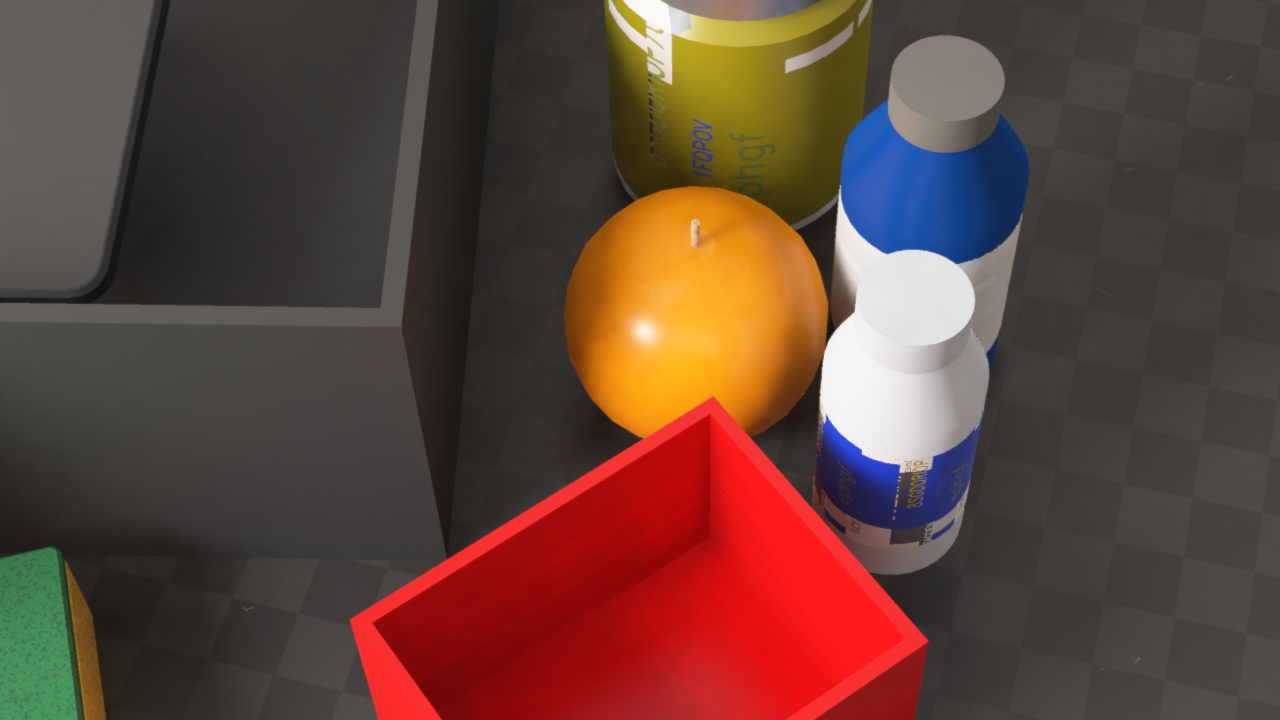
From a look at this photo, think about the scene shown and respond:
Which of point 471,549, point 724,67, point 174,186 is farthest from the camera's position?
point 174,186

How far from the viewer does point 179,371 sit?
0.570m

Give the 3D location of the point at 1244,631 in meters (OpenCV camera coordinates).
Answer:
(0.172, 0.077, 0.631)

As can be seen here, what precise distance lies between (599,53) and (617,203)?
6.5cm

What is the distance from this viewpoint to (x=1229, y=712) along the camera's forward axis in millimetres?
617

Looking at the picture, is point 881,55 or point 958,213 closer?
point 958,213

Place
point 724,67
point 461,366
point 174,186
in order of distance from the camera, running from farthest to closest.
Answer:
1. point 174,186
2. point 461,366
3. point 724,67

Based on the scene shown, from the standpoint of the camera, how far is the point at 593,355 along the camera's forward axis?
0.631 meters

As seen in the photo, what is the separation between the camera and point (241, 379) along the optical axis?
0.572 meters

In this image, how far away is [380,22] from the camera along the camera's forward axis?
76.5cm

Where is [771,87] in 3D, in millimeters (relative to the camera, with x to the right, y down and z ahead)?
(38, -79, 645)

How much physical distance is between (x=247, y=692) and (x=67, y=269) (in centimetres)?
13.1

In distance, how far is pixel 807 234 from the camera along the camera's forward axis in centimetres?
71.3

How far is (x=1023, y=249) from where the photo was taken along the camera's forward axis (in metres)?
0.708

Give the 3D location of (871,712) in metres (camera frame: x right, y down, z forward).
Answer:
(0.059, 0.090, 0.566)

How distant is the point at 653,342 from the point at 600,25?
18.5 centimetres

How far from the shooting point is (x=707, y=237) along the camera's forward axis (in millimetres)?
625

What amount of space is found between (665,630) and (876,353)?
11.4 cm

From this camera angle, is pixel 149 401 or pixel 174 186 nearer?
pixel 149 401

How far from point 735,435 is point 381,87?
225 millimetres

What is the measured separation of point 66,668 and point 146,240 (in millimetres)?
174

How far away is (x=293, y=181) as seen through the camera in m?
0.727
